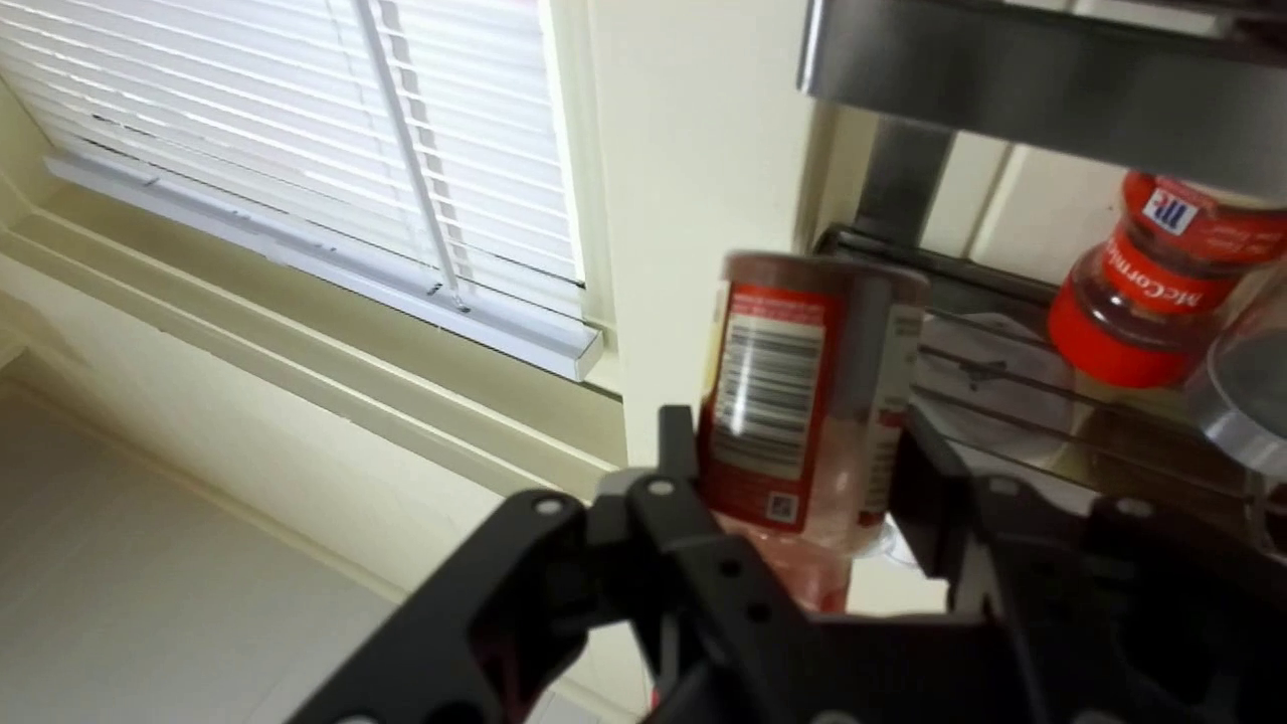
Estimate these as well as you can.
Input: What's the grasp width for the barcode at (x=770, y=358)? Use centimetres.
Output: 2.0
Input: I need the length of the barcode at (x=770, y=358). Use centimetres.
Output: 3.1
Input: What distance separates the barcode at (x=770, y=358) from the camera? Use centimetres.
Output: 14.6
